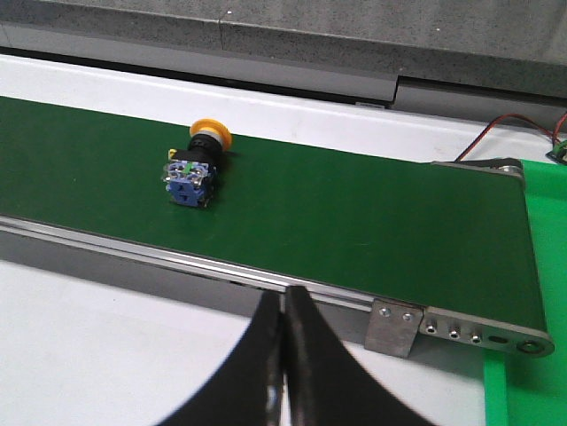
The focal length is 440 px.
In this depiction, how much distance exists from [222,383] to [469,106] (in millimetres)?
553

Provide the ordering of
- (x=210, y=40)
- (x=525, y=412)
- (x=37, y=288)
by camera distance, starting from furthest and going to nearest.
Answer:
1. (x=210, y=40)
2. (x=37, y=288)
3. (x=525, y=412)

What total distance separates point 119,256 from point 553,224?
15.93 inches

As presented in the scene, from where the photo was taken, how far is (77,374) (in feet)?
1.088

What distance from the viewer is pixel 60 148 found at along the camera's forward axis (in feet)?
1.338

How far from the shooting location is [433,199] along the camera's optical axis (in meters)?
0.360

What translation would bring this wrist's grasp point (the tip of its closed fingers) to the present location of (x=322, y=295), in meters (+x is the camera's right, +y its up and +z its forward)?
(0.026, -0.034, 0.194)

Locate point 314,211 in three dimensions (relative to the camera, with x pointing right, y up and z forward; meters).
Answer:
(0.027, -0.007, 0.352)

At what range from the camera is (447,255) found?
12.64 inches

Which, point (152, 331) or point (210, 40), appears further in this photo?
point (210, 40)

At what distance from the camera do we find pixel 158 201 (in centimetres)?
35.9

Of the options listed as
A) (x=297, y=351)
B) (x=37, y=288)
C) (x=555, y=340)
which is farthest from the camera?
(x=37, y=288)

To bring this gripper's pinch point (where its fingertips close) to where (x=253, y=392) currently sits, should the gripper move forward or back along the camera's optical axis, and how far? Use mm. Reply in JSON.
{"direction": "back", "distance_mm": 48}

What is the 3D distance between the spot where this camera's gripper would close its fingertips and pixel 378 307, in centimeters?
19.9

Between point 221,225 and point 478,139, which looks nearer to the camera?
point 221,225

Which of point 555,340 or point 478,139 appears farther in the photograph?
point 478,139

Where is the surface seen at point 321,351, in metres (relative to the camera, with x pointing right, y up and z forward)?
(0.007, -0.027, 0.081)

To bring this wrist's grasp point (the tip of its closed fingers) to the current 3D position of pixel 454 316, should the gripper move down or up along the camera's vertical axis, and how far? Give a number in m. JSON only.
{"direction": "down", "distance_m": 0.042}

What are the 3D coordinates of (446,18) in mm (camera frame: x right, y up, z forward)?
(206, 228, 544)

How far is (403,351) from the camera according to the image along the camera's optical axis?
329mm

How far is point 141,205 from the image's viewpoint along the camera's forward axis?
1.171ft

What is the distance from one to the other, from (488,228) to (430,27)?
297 mm

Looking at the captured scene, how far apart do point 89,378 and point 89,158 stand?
0.187m

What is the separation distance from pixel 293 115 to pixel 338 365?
0.506m

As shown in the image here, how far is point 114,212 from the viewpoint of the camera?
352 millimetres

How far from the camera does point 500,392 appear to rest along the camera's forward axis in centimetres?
29.3

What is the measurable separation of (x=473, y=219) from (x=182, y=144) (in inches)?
10.32
